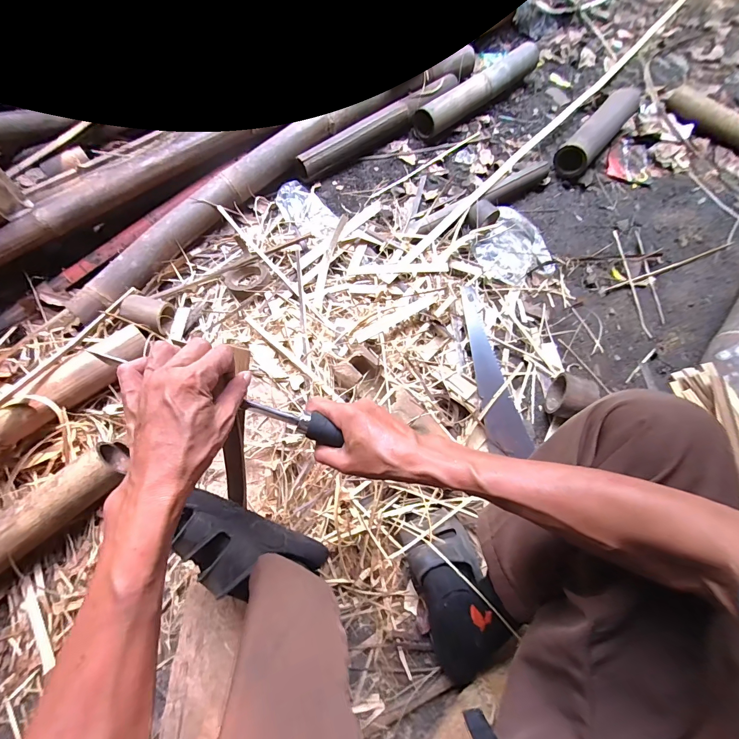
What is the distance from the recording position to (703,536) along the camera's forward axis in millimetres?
227

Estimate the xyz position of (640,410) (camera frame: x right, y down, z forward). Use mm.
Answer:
(244, 37, 315)

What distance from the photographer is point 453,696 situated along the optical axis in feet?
1.755

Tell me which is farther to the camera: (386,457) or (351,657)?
(351,657)

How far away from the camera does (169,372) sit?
0.271m

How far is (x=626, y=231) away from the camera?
0.873 meters

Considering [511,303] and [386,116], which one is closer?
[511,303]

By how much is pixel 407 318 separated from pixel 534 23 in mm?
1248

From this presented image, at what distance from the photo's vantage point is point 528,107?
1.049m

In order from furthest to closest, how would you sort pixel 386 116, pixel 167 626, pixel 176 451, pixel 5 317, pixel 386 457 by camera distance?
1. pixel 386 116
2. pixel 5 317
3. pixel 167 626
4. pixel 386 457
5. pixel 176 451

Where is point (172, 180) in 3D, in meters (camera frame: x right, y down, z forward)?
(-0.463, -0.445, 0.825)

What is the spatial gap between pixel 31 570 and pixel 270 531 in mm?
444

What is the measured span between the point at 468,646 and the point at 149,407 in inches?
19.40

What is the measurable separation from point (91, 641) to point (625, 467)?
0.415 meters

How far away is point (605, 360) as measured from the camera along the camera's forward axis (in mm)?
741

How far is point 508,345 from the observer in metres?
0.746

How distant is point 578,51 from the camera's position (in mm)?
1157

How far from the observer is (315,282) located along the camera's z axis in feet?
2.508

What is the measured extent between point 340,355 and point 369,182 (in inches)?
20.36

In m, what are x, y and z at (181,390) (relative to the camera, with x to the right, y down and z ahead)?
(-0.141, 0.016, 0.263)

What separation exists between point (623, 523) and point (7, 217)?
1071 millimetres

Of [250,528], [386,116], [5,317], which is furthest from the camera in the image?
[386,116]

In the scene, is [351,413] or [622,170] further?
[622,170]
